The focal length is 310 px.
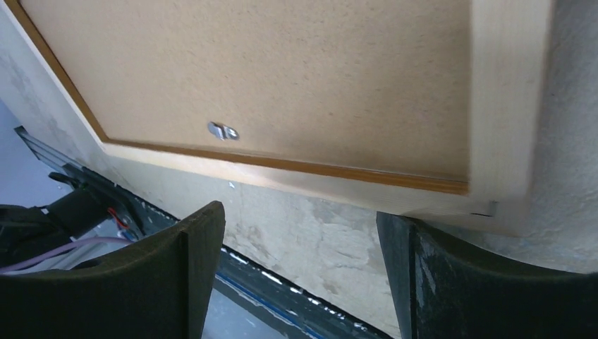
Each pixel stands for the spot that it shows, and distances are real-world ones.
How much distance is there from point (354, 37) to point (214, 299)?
0.434m

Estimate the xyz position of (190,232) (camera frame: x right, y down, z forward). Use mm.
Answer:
(-39, 19, 103)

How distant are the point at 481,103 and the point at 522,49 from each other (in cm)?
1.7

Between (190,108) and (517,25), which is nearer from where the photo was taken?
(517,25)

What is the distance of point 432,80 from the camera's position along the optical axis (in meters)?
0.096

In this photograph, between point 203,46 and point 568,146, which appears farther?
point 203,46

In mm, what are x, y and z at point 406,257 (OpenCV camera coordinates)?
(36, 30, 109)

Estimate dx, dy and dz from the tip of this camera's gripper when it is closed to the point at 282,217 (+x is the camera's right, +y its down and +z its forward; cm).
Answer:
(-1.4, 1.4, 6.2)

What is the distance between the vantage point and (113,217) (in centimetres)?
46.6

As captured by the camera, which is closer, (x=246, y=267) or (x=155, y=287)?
(x=155, y=287)

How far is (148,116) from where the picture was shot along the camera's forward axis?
220 millimetres

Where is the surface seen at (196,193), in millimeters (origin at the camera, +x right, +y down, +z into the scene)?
(-97, 16, 273)

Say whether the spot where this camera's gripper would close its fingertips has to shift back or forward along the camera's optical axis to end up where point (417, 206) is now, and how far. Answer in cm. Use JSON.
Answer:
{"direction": "back", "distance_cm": 2.7}

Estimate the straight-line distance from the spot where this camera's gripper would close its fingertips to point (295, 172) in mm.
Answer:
17

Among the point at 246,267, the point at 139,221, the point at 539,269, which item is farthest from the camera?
the point at 139,221

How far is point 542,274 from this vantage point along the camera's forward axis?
0.061 meters

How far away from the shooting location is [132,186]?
37.8cm

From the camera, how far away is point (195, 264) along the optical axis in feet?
0.354

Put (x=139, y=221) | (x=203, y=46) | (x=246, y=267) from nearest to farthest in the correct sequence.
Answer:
(x=203, y=46), (x=246, y=267), (x=139, y=221)

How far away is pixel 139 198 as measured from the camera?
389 mm

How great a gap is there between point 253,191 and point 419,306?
0.139m

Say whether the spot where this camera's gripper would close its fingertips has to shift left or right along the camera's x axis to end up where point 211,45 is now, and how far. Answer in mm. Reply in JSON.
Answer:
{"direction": "left", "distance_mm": 41}

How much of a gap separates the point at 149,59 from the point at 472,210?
0.598 feet

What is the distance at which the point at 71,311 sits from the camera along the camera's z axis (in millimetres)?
54

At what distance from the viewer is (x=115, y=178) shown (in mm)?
403

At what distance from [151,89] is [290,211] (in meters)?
0.118

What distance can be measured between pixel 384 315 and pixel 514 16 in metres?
0.192
